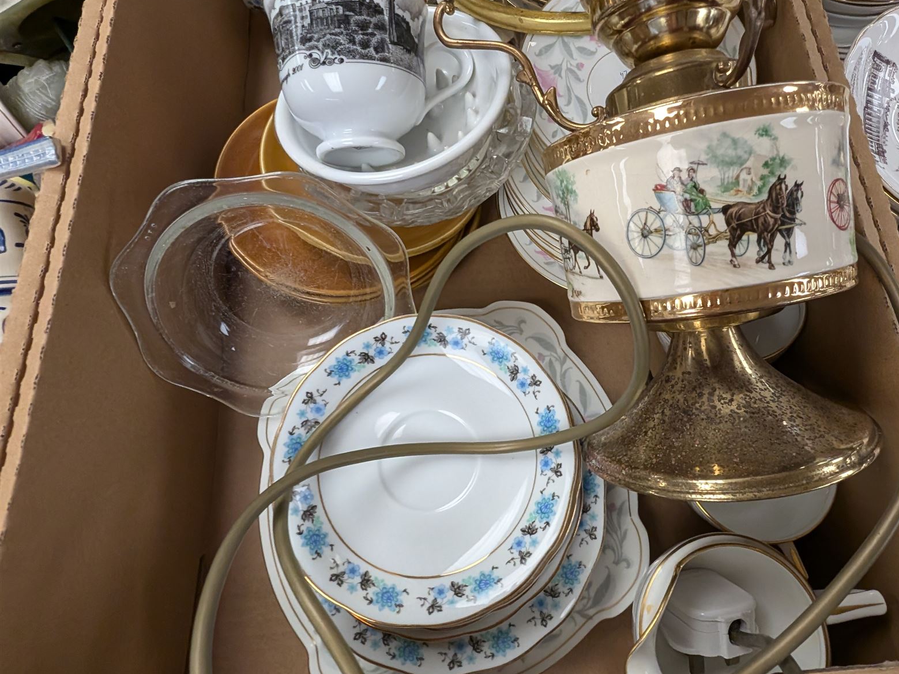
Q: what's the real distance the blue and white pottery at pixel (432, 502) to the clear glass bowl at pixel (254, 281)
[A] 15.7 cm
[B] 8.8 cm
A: [A] 15.7 cm
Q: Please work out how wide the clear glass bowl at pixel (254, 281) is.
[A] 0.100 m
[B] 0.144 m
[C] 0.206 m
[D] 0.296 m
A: [B] 0.144 m
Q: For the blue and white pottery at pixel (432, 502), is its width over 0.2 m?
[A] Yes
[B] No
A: [B] No
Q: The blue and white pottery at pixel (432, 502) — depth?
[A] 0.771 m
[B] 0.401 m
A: [B] 0.401 m
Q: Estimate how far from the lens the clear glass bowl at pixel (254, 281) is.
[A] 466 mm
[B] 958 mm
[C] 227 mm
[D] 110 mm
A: [A] 466 mm
